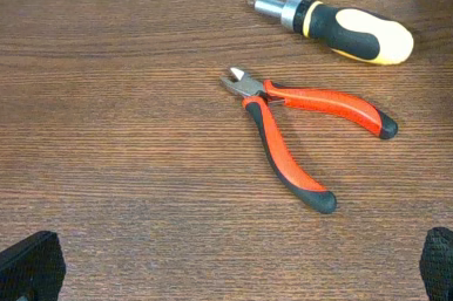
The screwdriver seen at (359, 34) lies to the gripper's right.
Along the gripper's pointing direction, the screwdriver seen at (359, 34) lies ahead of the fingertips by 0.156 m.
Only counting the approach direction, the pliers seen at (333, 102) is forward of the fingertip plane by 0.133 m.
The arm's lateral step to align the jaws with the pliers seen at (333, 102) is 0.052 m right.
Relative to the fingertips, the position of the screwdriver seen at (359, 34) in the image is higher.
